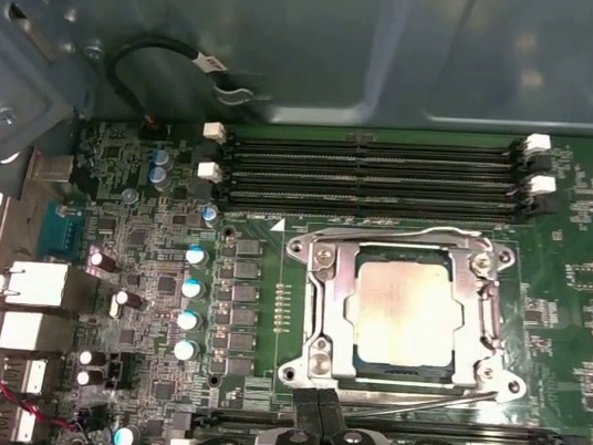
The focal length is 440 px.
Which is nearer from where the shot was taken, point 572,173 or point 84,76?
point 84,76

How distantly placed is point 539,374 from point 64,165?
8.72 inches

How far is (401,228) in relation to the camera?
0.663ft

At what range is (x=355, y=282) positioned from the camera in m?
0.190

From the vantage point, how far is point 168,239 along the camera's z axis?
20.4 cm

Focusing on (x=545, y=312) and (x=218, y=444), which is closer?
(x=218, y=444)

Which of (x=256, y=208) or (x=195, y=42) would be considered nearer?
(x=195, y=42)

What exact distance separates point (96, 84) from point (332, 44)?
100 millimetres

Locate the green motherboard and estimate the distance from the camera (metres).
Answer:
(590, 266), 0.198 metres

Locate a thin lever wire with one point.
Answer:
[424,405]

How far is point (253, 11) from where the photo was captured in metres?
0.156

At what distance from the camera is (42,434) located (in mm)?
169

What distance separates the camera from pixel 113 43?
0.171 meters

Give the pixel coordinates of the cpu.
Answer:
(407, 310)

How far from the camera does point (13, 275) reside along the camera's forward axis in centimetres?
16.9

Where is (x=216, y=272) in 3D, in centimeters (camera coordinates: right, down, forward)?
(-3.6, 2.3, 19.8)

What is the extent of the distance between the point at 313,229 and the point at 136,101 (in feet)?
0.324

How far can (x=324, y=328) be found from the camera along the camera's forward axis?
186mm

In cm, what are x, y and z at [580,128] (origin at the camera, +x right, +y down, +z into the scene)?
(13.6, -4.5, 21.3)

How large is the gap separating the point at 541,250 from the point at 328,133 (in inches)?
4.44
